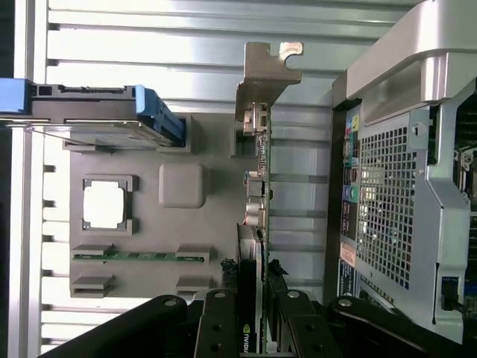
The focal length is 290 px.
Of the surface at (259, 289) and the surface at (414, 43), the surface at (259, 289) is higher.
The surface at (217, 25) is 0.000 metres above the table.
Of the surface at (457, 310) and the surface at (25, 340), the surface at (25, 340) is lower.
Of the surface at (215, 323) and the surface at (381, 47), the surface at (381, 47) is lower.
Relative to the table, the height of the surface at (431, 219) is 0.162 metres.
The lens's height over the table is 0.334 metres.
